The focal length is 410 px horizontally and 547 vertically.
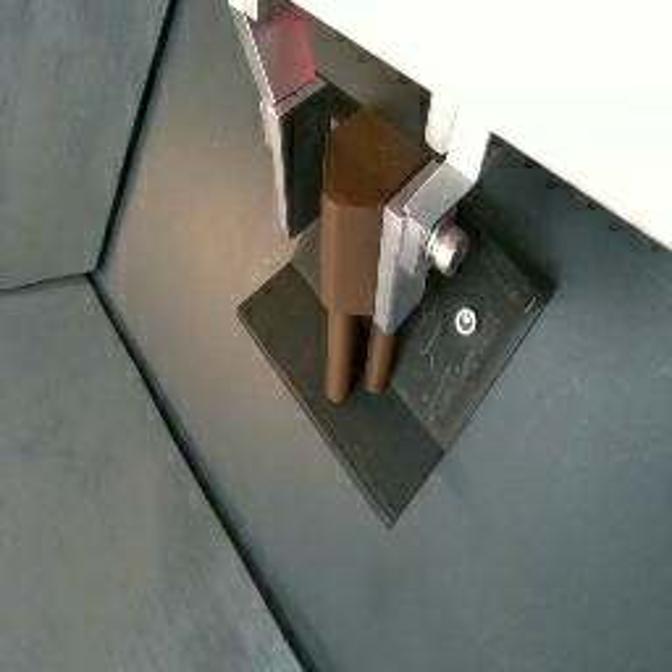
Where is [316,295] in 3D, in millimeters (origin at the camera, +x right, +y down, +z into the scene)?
(-7, -18, 236)

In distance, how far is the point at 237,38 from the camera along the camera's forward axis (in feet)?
0.86

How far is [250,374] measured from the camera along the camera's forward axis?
0.28 meters

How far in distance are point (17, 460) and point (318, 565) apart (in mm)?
240

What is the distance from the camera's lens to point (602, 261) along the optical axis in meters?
0.17

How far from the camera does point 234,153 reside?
0.27m

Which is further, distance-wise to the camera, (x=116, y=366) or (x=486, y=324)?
(x=116, y=366)

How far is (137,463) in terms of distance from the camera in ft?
1.01

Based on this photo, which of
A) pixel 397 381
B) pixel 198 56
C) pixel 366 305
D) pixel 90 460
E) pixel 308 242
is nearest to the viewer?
pixel 366 305

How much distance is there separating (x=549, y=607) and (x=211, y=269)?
0.818ft

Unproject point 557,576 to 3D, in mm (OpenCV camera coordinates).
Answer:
(105, 83, 186)

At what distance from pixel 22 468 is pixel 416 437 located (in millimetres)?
297

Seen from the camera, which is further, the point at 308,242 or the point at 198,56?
the point at 198,56

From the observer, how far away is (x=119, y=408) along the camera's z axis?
32.4 centimetres

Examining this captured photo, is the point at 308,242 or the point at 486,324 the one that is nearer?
the point at 486,324

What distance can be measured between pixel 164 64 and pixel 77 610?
29.6cm

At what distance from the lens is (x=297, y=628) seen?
0.894ft

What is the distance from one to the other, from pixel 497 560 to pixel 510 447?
0.04 metres

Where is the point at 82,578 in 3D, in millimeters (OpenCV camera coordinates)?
(-169, 126, 279)

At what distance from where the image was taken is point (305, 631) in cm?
26.9

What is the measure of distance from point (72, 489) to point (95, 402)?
0.05m

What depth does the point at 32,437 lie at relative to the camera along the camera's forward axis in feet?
1.04

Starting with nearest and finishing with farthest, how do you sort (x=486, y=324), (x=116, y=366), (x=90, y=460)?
1. (x=486, y=324)
2. (x=90, y=460)
3. (x=116, y=366)
